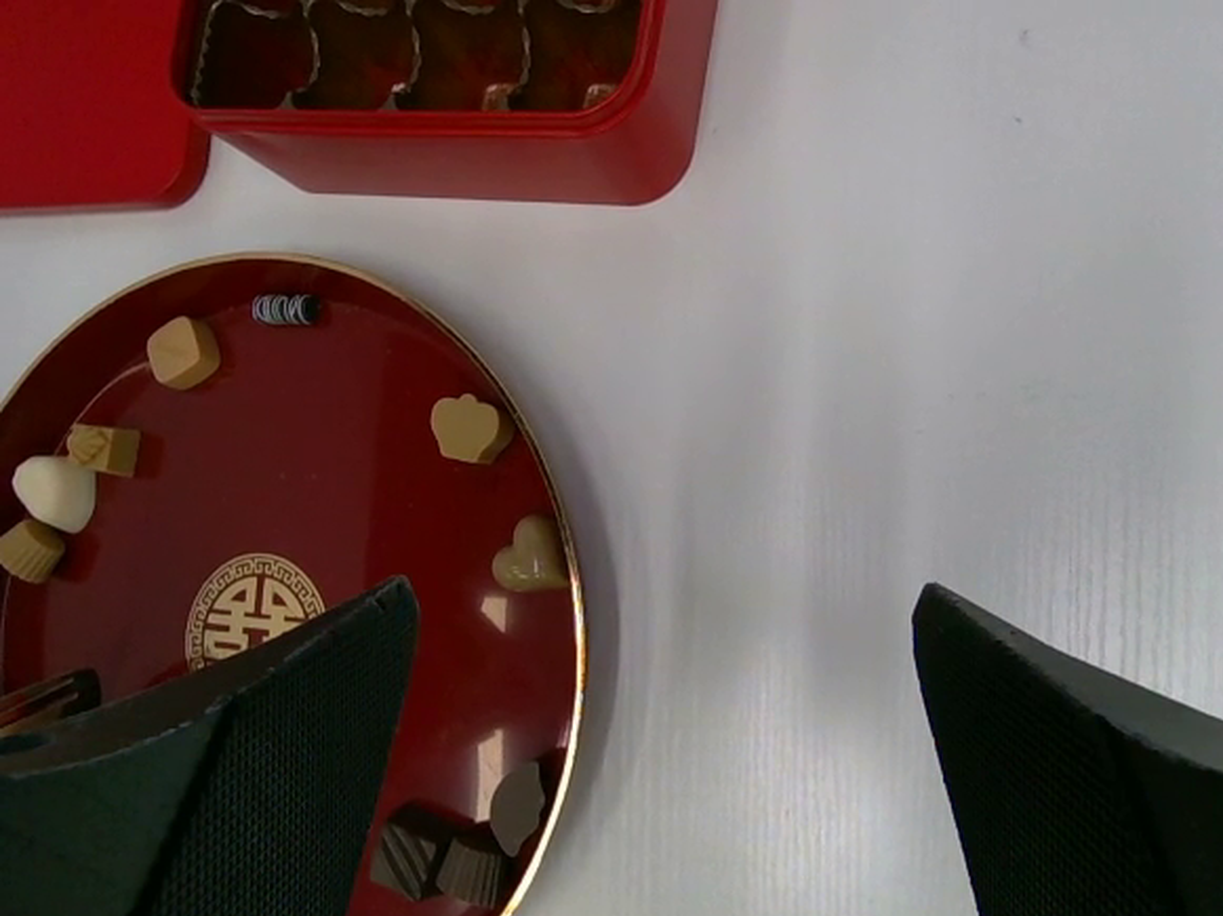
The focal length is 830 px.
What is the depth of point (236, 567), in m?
0.34
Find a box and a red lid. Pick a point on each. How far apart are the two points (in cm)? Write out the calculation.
Box: at (619, 148), depth ≈ 26.4 cm
Red lid: at (95, 131), depth ≈ 37.8 cm
Difference in the image plane ≈ 25.8 cm
Depth difference = 37.8 - 26.4 = 11.4 cm
Straight-line distance = sqrt(difference in the image plane^2 + depth difference^2) = sqrt(25.8^2 + 11.4^2) = 28.2 cm
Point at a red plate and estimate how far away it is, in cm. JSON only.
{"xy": [302, 458], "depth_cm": 33.1}
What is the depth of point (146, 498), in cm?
35.0
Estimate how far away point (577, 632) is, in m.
0.27
